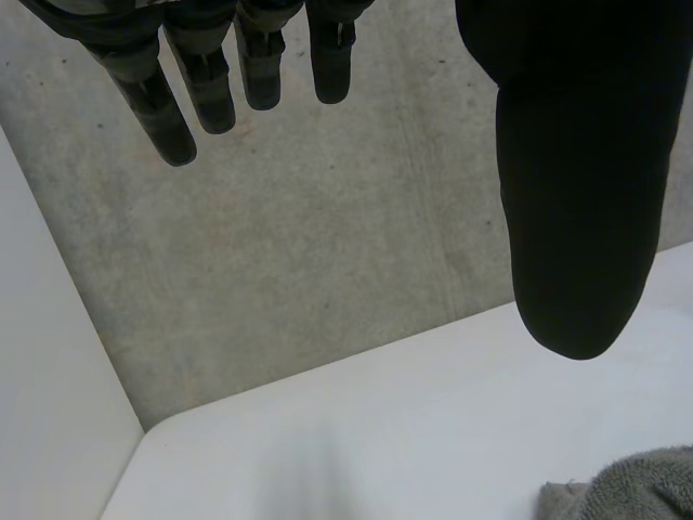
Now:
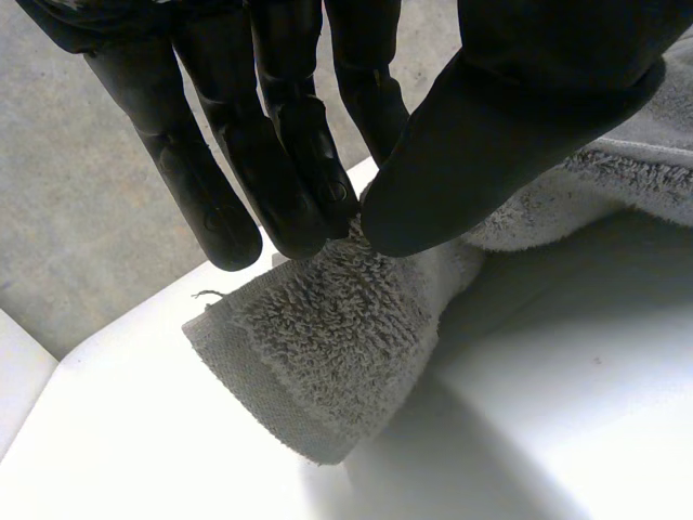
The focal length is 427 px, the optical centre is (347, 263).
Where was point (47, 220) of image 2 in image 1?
[179, 301]
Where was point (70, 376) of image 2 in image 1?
[156, 460]
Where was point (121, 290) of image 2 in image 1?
[219, 379]
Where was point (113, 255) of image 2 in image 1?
[223, 345]
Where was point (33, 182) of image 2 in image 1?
[180, 267]
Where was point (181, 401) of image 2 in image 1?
out of view
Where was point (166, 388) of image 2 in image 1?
out of view
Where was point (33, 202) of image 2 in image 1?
[174, 283]
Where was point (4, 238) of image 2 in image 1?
[139, 309]
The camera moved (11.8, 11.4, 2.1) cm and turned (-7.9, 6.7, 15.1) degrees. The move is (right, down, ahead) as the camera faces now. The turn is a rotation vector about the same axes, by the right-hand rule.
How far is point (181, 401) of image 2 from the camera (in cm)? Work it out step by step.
Same point in image 1: out of view, so can't triangulate
Depth ≈ 44.8 cm
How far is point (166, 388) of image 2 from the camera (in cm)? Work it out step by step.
Same point in image 1: out of view, so can't triangulate
Depth ≈ 48.1 cm
